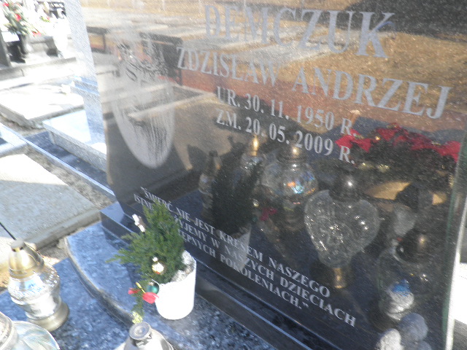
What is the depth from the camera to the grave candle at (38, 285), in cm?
95.2
